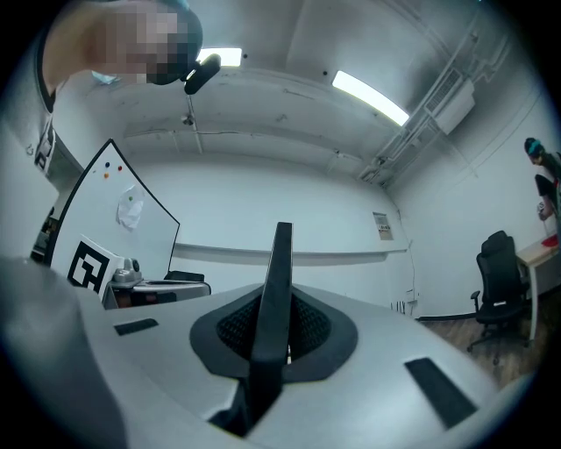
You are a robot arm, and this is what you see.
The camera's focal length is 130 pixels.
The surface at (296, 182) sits 2.06 meters from the camera.
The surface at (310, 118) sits 1.74 meters from the camera.
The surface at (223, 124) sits 1.71 meters from the camera.
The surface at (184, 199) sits 1.52 meters from the camera.
